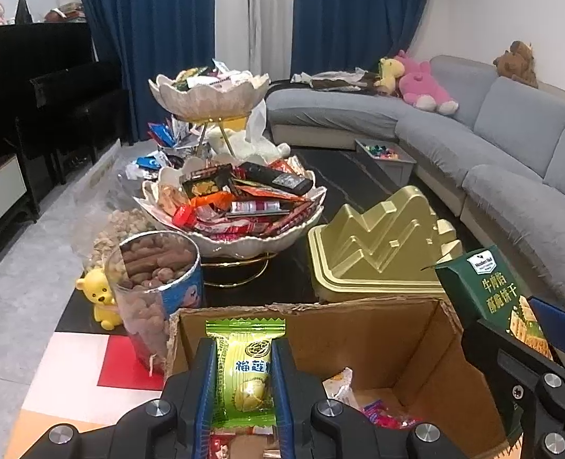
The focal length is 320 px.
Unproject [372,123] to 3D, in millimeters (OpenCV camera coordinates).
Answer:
(528, -619, 1751)

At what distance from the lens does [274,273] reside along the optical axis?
1.638 ft

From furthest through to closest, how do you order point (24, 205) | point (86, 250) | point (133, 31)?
point (133, 31), point (24, 205), point (86, 250)

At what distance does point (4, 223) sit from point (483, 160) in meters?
2.101

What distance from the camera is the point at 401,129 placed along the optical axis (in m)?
1.677

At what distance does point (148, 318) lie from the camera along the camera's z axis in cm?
27.6

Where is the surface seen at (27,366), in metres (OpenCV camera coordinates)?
(-0.745, 0.389, 0.662)

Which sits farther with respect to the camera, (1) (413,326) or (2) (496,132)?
(2) (496,132)

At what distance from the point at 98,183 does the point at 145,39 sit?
7.190 ft

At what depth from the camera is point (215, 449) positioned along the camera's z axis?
234 millimetres

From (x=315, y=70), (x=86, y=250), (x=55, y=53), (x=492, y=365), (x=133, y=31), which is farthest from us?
(x=315, y=70)

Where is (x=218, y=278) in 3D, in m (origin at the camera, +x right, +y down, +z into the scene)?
(-0.095, 0.072, 0.471)

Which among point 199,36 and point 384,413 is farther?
point 199,36

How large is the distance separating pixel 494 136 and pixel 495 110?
18.9 centimetres

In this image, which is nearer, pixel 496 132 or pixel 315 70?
pixel 496 132

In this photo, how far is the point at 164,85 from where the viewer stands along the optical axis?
0.411 m

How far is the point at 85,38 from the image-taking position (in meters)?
1.862

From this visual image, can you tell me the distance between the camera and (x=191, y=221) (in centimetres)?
41.6

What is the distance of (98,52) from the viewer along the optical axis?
1984 mm

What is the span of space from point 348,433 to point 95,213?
43.5 centimetres

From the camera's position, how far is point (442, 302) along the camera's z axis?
10.09 inches

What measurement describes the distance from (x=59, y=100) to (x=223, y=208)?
1.493 m

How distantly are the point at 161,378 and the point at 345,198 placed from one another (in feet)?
1.802
